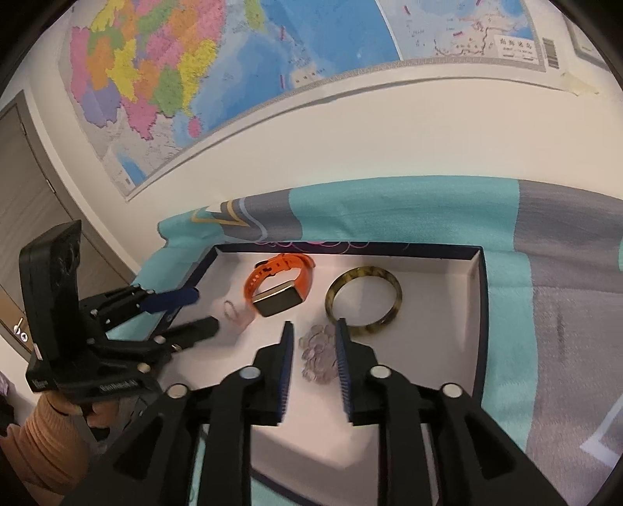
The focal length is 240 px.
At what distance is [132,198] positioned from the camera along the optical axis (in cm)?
52.5

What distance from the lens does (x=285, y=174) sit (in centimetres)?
27.7

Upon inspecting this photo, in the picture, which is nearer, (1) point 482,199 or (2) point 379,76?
(2) point 379,76

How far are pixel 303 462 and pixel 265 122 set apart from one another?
315 millimetres

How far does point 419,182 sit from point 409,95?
84 mm

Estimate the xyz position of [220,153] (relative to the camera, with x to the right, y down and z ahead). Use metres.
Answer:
(-0.130, -0.162, 0.288)

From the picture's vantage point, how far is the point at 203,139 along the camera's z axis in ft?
0.912

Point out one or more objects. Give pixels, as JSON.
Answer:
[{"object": "clear bead bracelet", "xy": [317, 352]}]

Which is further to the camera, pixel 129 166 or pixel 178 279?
pixel 129 166

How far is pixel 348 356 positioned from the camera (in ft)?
0.289

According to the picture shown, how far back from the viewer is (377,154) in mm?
210

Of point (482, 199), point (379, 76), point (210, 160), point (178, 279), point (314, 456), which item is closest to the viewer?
point (314, 456)

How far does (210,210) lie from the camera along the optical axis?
1.212 ft

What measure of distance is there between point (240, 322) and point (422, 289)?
16.7cm

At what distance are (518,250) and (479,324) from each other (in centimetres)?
12.6

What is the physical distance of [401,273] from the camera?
0.611 feet

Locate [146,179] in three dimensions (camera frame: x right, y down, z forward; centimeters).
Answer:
(-37.6, -20.4, 41.6)

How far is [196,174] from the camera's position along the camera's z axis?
34.3cm
